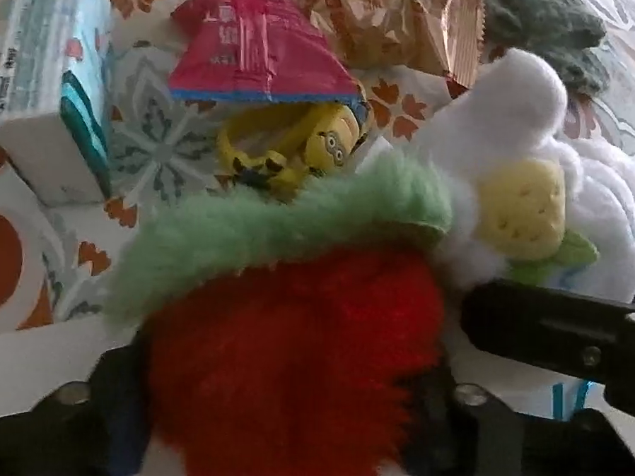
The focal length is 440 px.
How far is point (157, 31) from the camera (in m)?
0.168
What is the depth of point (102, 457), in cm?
6.3
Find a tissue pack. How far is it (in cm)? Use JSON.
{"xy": [56, 82], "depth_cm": 9.2}
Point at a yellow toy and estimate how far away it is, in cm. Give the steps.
Pixel: (297, 146)
Edges: (216, 153), (354, 148)
Apparent size = √((354 - 216)² + (153 - 148)²) = 138 px
Physical size ≈ 4.4 cm
Depth = focal length · physical size / apparent size = 440 · 4.4 / 138 = 14.0 cm
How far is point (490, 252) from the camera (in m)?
0.096
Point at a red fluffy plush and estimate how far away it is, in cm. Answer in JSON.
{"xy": [290, 358], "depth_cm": 8.0}
